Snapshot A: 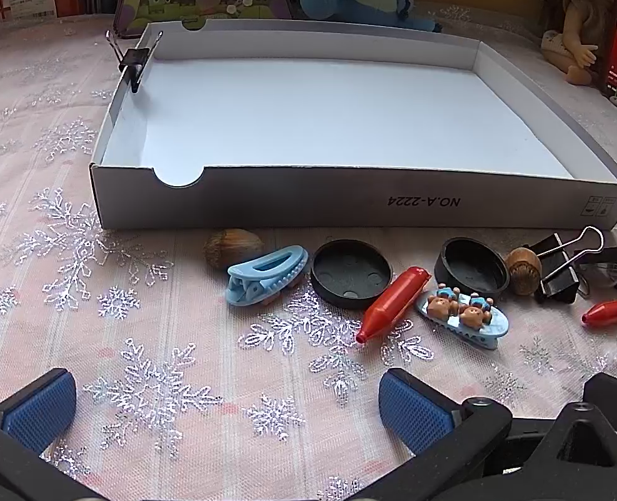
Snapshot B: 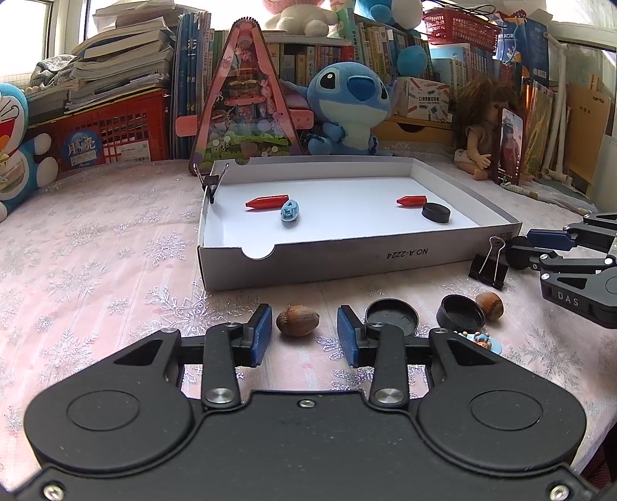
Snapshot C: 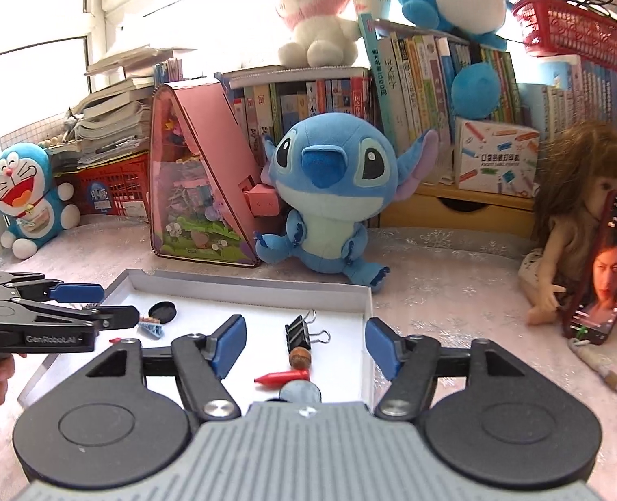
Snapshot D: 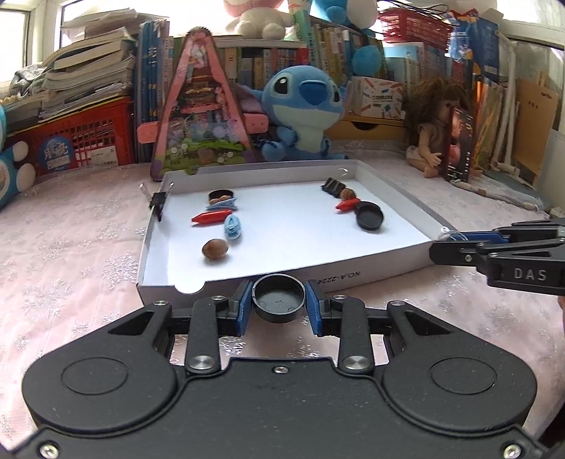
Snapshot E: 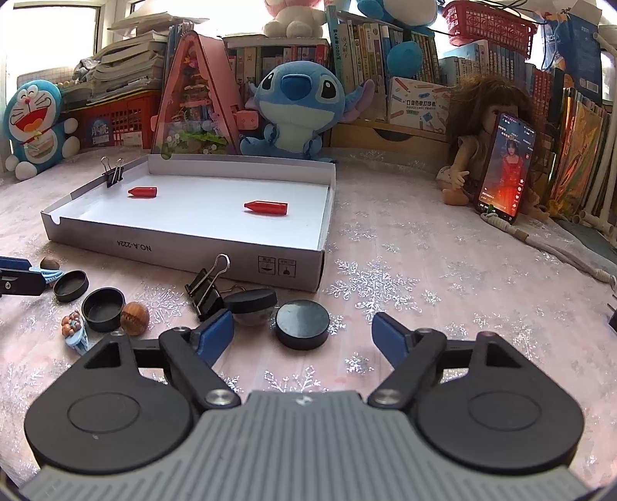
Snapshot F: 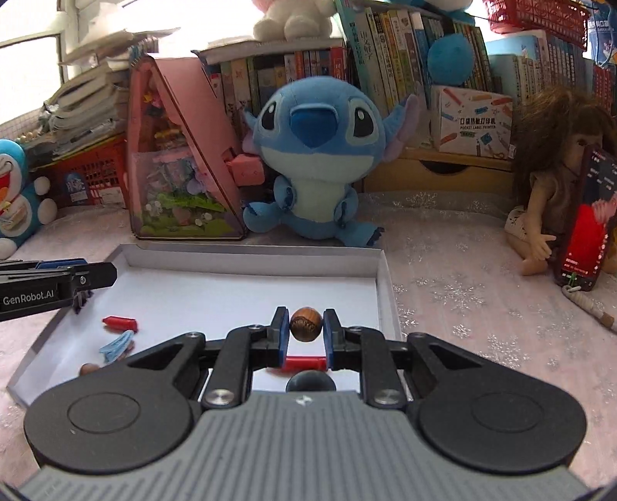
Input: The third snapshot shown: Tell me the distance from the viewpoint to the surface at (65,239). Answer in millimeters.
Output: About 484 millimetres.
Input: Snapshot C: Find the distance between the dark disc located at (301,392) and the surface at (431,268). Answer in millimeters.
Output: About 230 millimetres.
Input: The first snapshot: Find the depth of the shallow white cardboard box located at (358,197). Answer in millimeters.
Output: About 202 millimetres.
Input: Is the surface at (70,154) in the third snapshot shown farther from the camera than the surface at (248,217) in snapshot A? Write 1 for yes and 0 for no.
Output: 1
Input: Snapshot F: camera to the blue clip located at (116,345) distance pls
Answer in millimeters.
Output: About 190 millimetres.
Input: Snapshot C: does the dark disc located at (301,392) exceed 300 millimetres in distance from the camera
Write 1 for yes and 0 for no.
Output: 0
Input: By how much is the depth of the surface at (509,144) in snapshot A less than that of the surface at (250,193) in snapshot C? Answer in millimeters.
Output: 67 millimetres.
